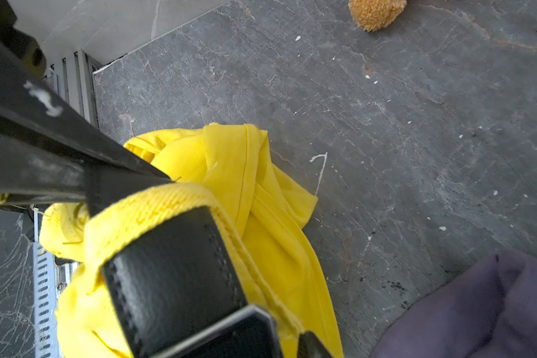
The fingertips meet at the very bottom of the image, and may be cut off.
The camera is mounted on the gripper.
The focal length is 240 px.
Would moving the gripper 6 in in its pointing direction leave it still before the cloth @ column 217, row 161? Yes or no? yes
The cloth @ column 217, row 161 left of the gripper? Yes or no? yes
